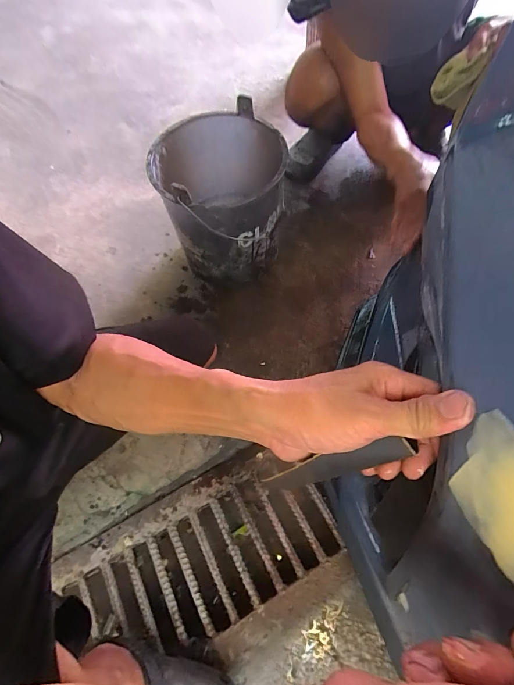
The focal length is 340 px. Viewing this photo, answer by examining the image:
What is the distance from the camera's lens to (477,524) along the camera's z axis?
7.40 inches

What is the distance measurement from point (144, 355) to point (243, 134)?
717 millimetres

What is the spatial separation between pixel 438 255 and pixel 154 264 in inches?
32.60

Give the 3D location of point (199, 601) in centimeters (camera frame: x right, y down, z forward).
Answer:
(-10.9, 49.1, 64.3)

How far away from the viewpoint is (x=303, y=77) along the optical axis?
754 mm

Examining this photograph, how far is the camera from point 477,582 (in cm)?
19.3

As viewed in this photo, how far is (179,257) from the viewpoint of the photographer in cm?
100.3

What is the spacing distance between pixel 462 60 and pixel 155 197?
3.022ft

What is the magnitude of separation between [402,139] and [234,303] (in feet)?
1.678

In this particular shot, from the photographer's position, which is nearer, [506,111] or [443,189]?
[506,111]

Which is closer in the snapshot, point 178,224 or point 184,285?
point 178,224

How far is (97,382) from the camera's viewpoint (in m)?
0.324

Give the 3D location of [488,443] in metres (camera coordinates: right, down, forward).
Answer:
(0.129, 0.057, 0.190)

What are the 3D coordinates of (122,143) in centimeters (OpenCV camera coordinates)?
(-51.3, -76.1, 129.9)

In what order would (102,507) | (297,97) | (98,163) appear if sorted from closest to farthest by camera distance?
(102,507)
(297,97)
(98,163)

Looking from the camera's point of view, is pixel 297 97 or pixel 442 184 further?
pixel 297 97

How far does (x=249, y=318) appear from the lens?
2.918ft

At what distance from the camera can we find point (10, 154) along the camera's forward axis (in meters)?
1.355

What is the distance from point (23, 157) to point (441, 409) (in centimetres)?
170.8

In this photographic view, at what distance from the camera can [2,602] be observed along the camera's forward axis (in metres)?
0.353

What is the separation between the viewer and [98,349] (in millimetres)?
328

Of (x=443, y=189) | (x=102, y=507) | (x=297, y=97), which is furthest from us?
(x=297, y=97)

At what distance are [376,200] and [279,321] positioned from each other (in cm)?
51.9
